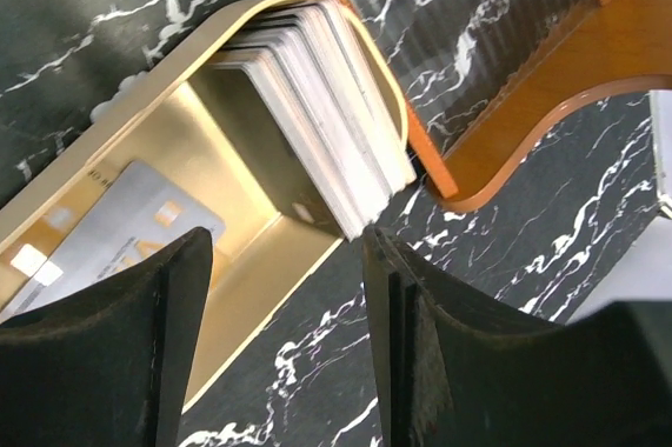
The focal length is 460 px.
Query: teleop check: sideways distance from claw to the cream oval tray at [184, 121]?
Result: Left by 4.5 cm.
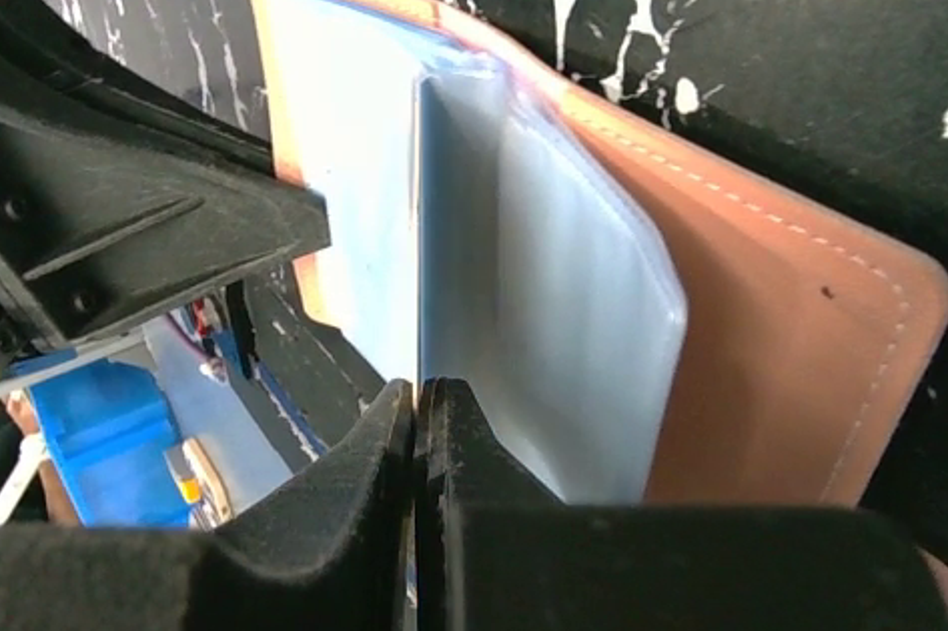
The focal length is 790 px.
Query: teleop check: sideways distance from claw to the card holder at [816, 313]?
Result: Right by 5.1 cm.
